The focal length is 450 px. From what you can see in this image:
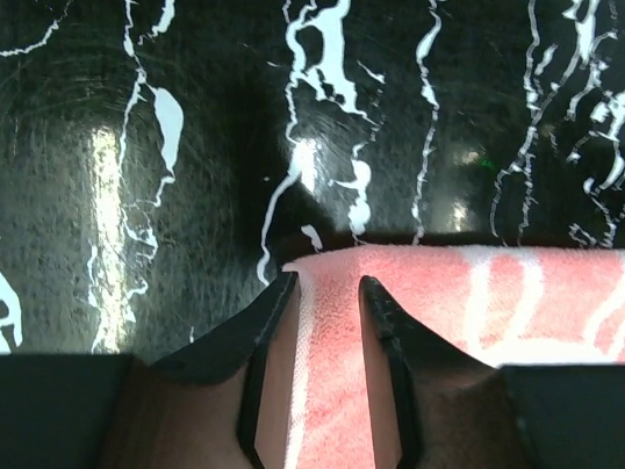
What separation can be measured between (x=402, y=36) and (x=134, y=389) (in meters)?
0.152

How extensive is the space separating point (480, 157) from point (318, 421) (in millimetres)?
124

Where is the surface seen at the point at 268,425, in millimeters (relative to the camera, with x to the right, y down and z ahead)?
(-8, 35, 83)

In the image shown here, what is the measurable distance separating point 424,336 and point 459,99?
0.356 feet

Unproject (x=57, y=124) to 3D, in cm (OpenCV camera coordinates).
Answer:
(-8.0, -3.5, 14.5)

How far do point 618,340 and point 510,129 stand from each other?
118 millimetres

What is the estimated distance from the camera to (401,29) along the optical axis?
0.155 metres

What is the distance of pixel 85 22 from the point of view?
5.44 inches

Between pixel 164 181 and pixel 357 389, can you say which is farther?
pixel 357 389

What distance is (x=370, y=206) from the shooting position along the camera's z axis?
0.174 metres

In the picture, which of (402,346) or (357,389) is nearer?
(402,346)

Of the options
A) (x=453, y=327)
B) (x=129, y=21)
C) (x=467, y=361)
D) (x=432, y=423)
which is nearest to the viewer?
(x=432, y=423)

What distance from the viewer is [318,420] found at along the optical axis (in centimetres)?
18.1

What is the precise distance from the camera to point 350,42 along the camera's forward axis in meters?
0.154

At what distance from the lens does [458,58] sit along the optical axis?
6.38 inches

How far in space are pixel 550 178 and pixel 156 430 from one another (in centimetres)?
18.8

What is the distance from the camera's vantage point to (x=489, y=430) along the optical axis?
0.034 meters

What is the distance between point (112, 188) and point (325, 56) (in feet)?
0.278

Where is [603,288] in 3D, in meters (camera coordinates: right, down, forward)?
(0.127, 0.024, 0.190)

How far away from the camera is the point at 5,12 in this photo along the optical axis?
0.439 ft

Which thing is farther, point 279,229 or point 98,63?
point 279,229

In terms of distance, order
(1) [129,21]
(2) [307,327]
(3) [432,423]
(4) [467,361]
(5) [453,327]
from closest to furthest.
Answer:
(3) [432,423] → (4) [467,361] → (1) [129,21] → (2) [307,327] → (5) [453,327]

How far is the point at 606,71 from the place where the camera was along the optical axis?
0.175 metres
